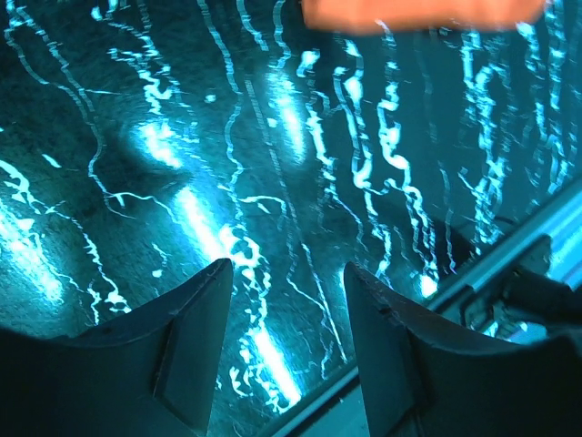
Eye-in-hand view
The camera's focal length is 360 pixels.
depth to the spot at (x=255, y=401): 324 millimeters
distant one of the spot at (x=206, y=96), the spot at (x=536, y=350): the spot at (x=206, y=96)
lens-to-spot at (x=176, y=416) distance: 82 millimeters
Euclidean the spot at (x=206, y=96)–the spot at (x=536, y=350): 234 millimeters
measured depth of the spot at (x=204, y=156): 244 millimeters
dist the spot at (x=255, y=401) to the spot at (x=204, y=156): 226 millimeters
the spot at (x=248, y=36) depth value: 239 millimeters
